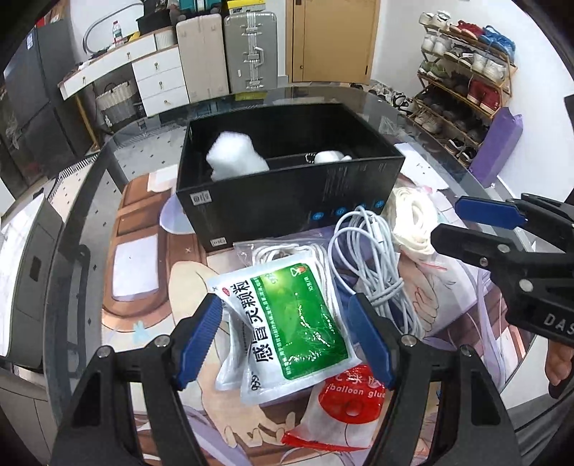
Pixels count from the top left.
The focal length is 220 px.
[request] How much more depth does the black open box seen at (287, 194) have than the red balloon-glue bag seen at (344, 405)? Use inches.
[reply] around 2.2 inches
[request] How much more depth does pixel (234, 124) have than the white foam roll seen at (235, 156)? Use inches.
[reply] around 3.2 inches
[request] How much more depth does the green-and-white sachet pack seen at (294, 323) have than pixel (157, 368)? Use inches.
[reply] around 2.3 inches
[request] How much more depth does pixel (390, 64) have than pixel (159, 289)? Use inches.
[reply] around 51.8 inches
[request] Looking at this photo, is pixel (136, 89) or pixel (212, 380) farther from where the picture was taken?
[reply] pixel (136, 89)
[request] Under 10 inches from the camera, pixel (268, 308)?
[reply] yes
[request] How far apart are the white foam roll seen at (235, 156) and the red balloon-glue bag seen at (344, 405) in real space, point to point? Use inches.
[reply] around 6.4 inches
